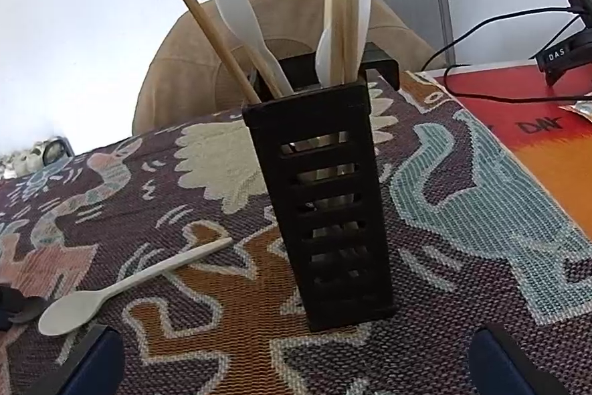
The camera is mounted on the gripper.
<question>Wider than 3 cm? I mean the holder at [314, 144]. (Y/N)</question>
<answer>Y.</answer>
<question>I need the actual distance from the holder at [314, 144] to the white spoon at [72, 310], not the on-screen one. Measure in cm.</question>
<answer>A straight line from the holder at [314, 144] to the white spoon at [72, 310] would be 21.4 cm long.</answer>
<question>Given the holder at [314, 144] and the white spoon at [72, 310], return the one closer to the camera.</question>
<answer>When the holder at [314, 144] and the white spoon at [72, 310] are compared by distance to the camera, the closer is the holder.</answer>
